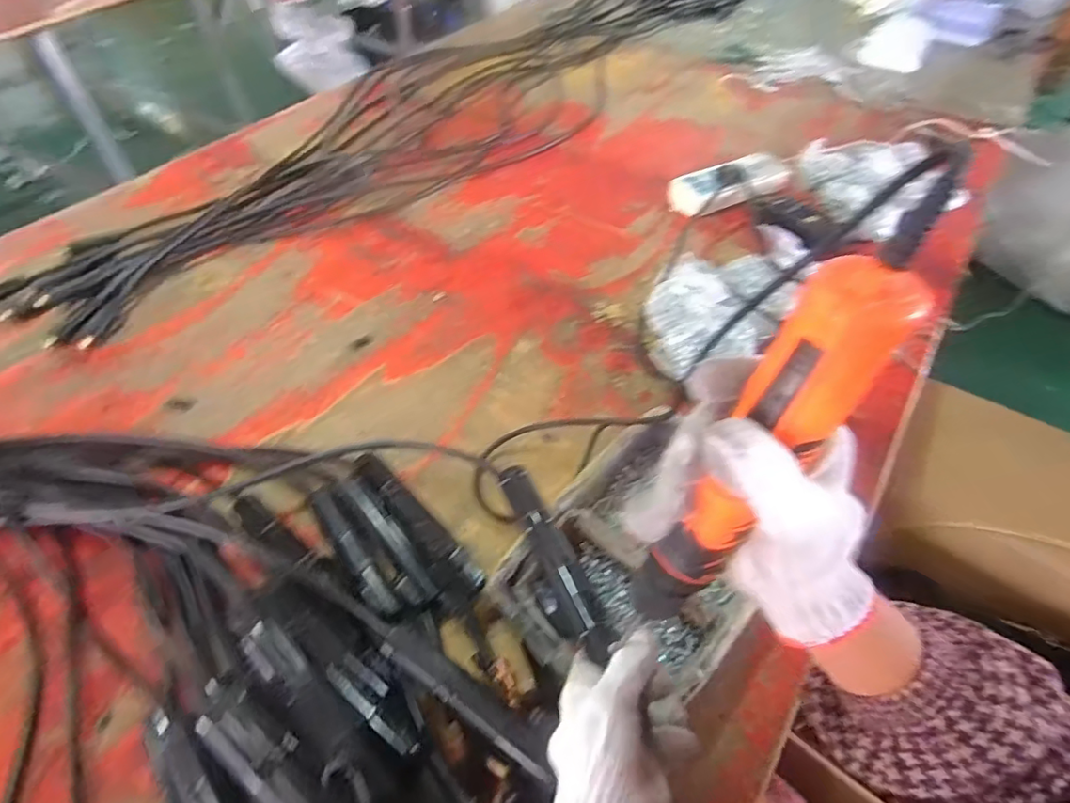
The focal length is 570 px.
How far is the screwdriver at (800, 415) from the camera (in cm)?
26.6
